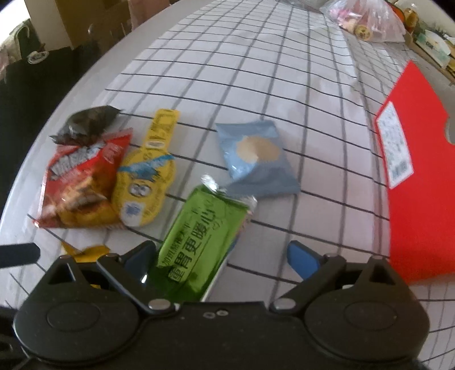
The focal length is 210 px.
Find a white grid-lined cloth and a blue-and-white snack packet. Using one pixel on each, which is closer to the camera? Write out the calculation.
White grid-lined cloth: pixel (236, 62), depth ≈ 25.4 cm
Blue-and-white snack packet: pixel (259, 168), depth ≈ 15.5 cm
Depths: 15.5 < 25.4
Closer: blue-and-white snack packet
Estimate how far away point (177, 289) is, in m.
0.116
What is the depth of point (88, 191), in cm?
13.5
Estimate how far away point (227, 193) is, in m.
0.154
